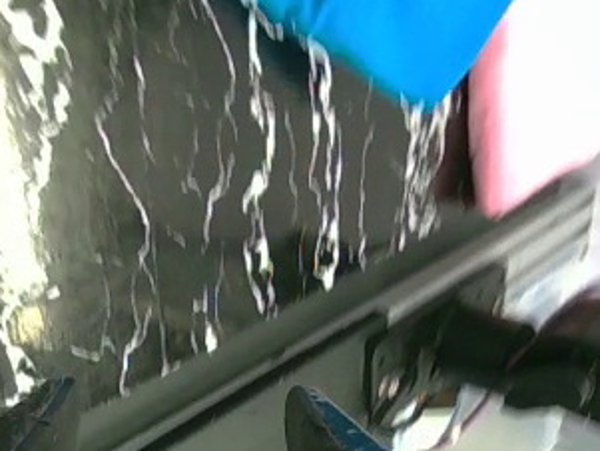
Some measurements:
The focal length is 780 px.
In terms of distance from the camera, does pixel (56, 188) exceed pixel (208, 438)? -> No
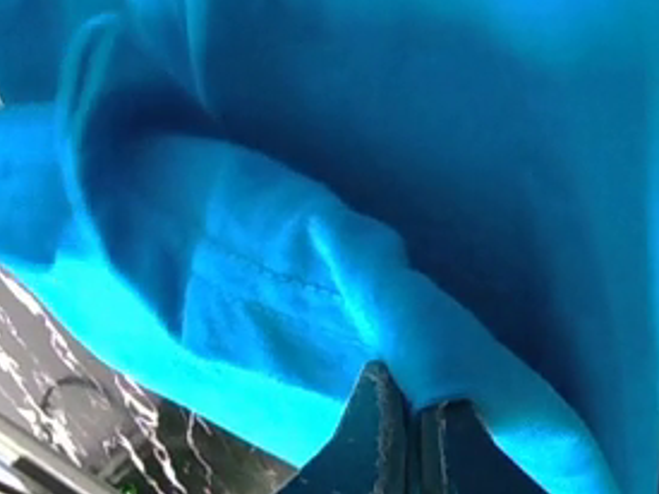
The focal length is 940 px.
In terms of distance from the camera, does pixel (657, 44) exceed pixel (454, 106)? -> No
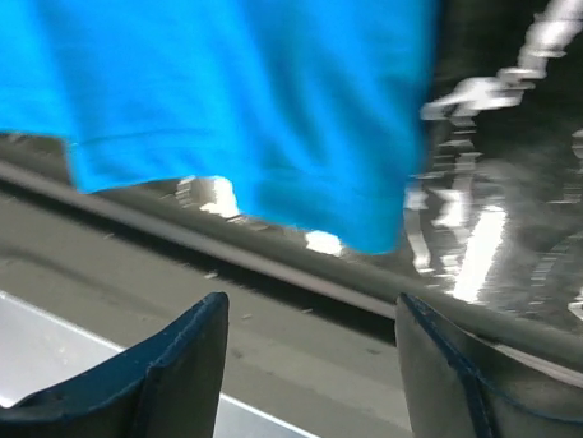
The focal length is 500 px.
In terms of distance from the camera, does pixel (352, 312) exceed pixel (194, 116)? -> Yes
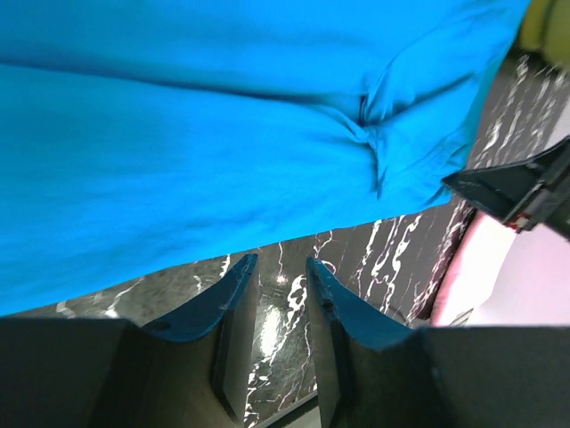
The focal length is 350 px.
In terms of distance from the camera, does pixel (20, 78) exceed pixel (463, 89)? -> No
